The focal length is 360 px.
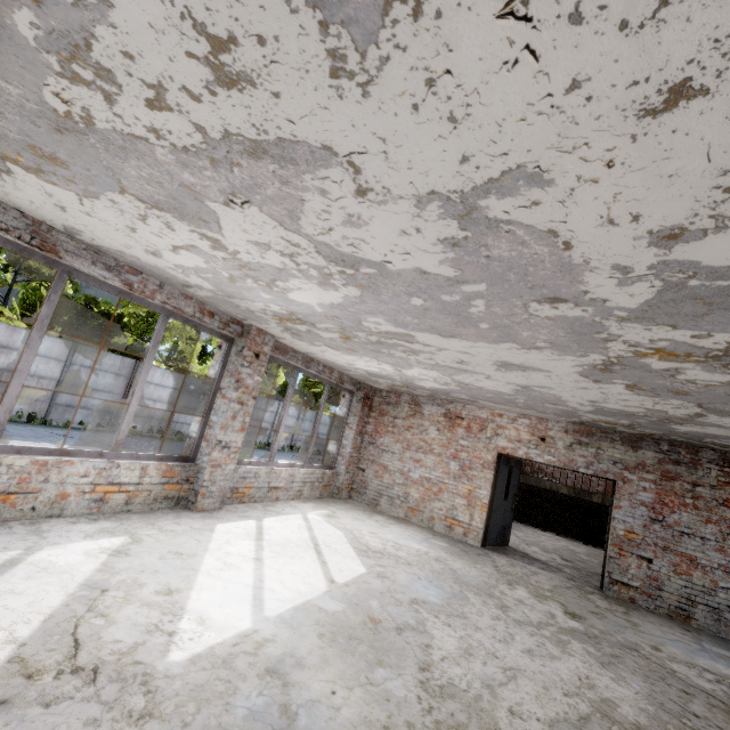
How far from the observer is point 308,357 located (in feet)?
26.7

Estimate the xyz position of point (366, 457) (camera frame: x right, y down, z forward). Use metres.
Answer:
(0.05, 2.61, 10.25)

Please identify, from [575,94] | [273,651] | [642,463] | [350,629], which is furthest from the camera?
[642,463]

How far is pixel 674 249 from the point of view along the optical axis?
1.92 m

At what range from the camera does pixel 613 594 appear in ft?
23.4

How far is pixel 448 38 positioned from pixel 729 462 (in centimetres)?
922

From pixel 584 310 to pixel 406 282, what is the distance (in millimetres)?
1411

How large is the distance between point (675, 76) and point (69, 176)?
3670 mm

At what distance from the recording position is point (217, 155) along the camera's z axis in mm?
2104

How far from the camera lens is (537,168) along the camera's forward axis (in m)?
1.63

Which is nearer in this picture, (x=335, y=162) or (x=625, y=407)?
(x=335, y=162)

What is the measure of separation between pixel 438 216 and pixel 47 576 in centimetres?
435

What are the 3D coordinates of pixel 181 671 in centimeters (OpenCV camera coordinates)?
(-127, 212, 253)

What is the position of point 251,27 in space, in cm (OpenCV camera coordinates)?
(-42, -124, 134)

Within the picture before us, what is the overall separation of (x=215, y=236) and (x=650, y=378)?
15.3 ft

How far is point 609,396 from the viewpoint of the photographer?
5133mm

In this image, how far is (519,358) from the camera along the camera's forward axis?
14.6 ft

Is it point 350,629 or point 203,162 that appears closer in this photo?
point 203,162

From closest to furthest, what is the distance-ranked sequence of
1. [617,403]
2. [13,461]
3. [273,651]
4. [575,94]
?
1. [575,94]
2. [273,651]
3. [13,461]
4. [617,403]

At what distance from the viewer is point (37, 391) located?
1582 centimetres

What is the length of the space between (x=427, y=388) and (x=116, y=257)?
6291mm

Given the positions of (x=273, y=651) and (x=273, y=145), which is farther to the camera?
(x=273, y=651)

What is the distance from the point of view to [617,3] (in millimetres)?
1019
